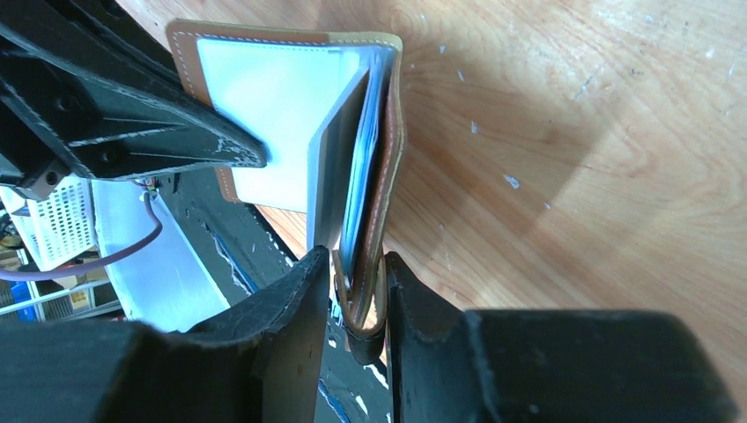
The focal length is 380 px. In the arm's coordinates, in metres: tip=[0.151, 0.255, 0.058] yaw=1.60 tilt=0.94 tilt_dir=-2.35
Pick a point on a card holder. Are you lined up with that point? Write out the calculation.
Card holder: at (358, 269)
Spot straight below the gripper: (423, 229)
Error right in the image ≈ 0.019 m, ignoring height (the point only appears left of the landing spot because of the viewpoint)
Error up in the image ≈ 0.004 m
Image right, in the arm's axes = (cos(yaw), sin(yaw)) = (cos(1.60), sin(1.60)) = (-0.029, 1.000)
Image up, in the arm's axes = (-sin(yaw), cos(yaw)) = (-1.000, -0.029)
Move = error right * image right + error up * image up = 0.019 * (-0.029, 1.000) + 0.004 * (-1.000, -0.029) = (-0.005, 0.019) m
Goal = tip + move = (0.151, 0.255) + (-0.005, 0.019) = (0.146, 0.274) m
Length of the move = sqrt((-0.005)^2 + 0.019^2) = 0.01965 m
Lined up (within 0.02 m)? 0.01965 < 0.02, so yes
